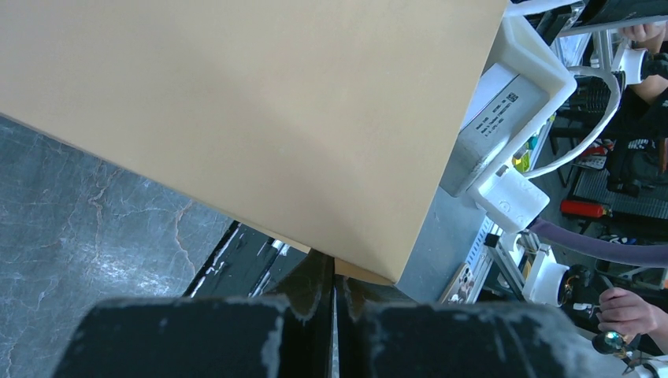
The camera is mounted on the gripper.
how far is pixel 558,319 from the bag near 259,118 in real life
8.9 centimetres
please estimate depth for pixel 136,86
10.0 centimetres
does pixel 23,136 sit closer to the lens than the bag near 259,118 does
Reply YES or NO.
NO
